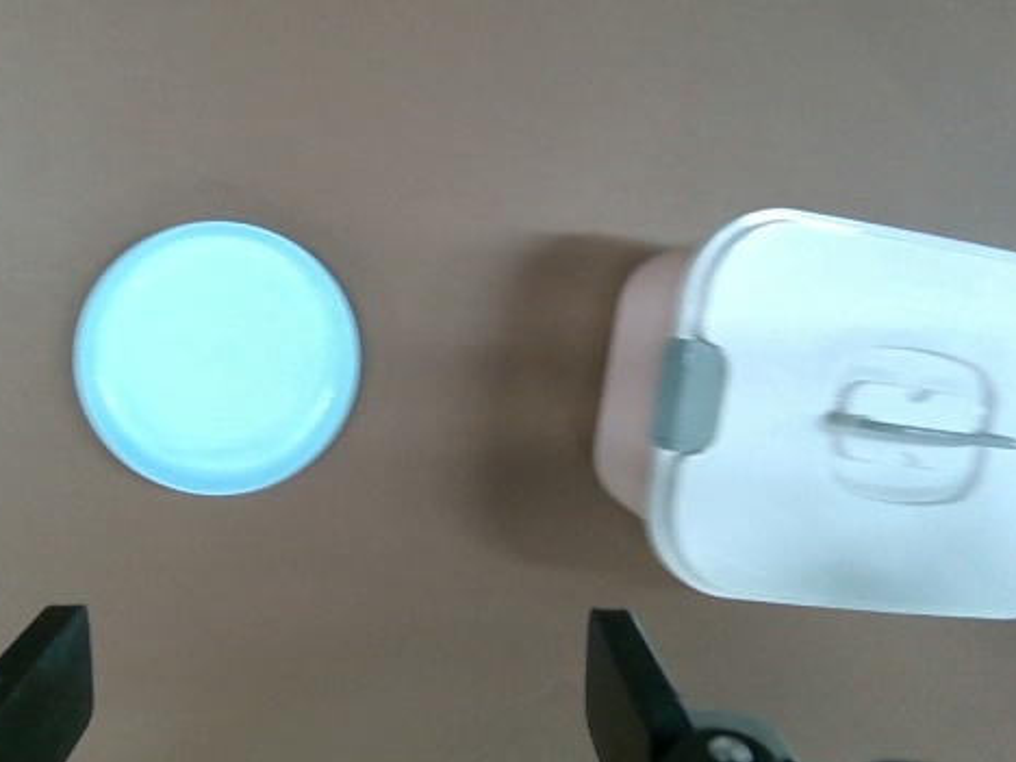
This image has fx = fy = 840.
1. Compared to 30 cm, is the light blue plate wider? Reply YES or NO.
NO
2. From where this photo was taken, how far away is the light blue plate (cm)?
roughly 57.8 cm
